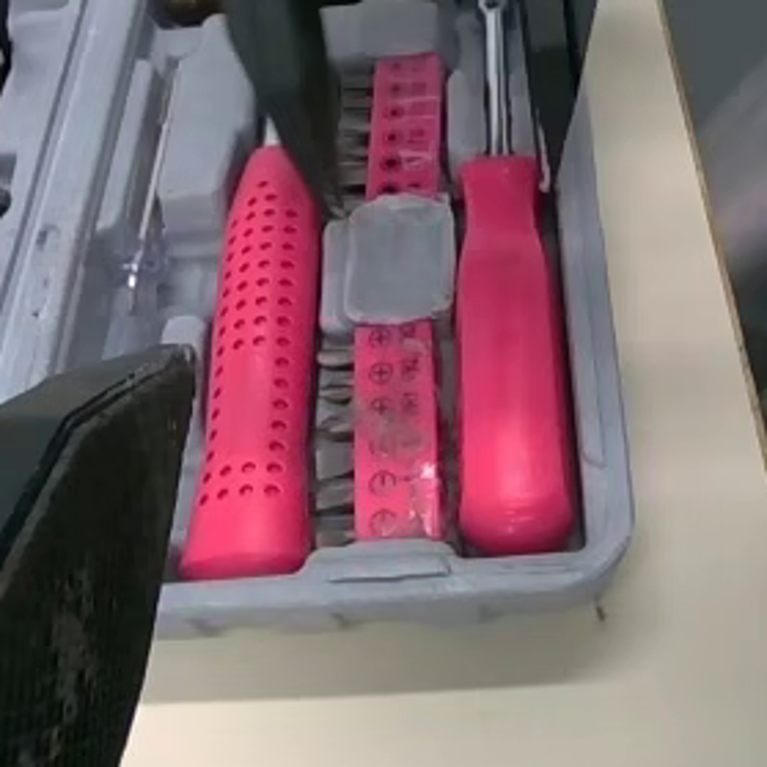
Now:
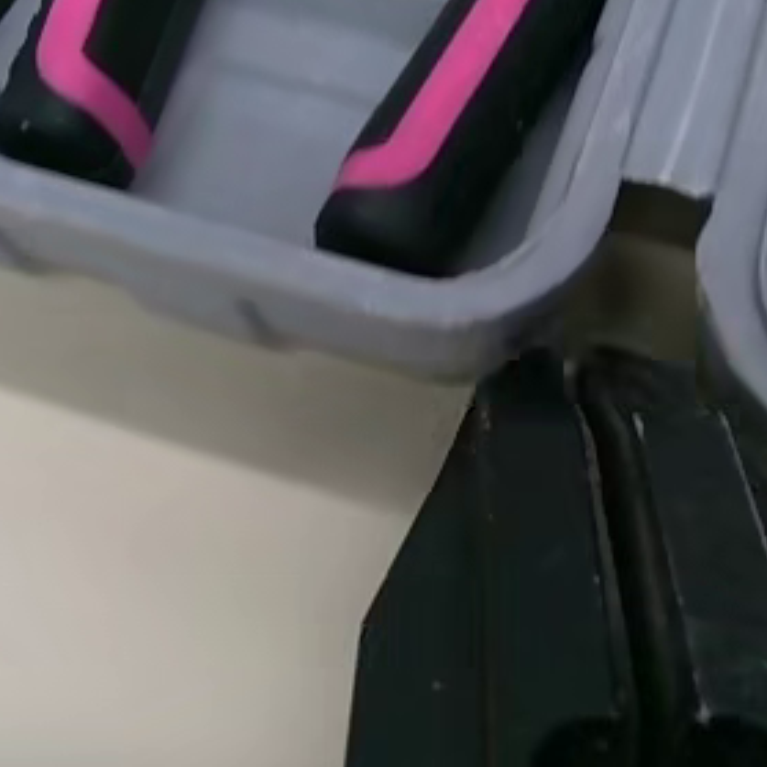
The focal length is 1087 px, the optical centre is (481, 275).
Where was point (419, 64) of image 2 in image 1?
out of view
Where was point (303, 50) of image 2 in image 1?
out of view
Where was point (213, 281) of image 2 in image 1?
out of view
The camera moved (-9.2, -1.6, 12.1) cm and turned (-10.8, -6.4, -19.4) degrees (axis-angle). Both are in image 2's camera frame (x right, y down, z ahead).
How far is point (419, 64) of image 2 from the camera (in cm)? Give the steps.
Match in image 1: out of view, so can't triangulate
Estimated depth ≈ 9.7 cm
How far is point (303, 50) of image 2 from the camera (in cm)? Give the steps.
Match in image 1: out of view, so can't triangulate
Estimated depth ≈ 11.3 cm
